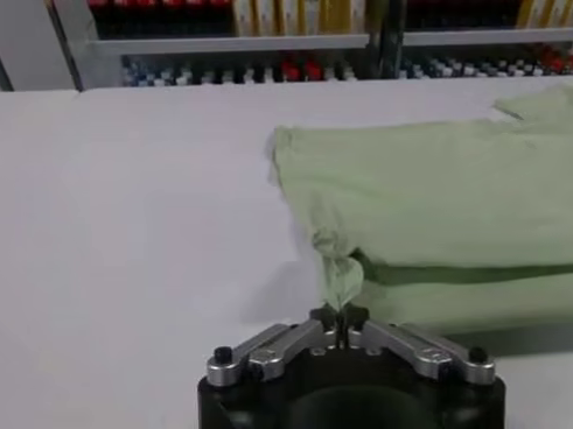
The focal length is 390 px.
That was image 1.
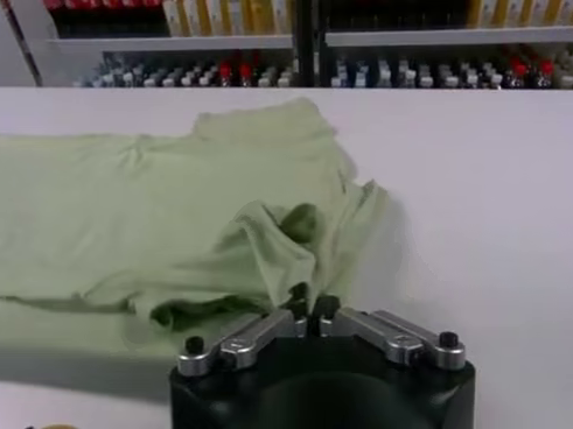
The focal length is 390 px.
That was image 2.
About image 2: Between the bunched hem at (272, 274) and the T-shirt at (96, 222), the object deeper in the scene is the T-shirt.
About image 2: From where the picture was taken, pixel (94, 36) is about 1400 mm away.
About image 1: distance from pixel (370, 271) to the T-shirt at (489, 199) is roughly 165 mm
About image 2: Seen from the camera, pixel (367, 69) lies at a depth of 1397 mm.
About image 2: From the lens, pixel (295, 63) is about 1228 mm away.
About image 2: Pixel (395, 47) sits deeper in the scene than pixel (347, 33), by 208 mm.
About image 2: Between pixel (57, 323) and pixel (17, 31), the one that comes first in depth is pixel (57, 323).
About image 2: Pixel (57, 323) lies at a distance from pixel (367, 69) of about 1345 mm.
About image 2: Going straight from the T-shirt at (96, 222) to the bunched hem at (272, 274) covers 212 mm.
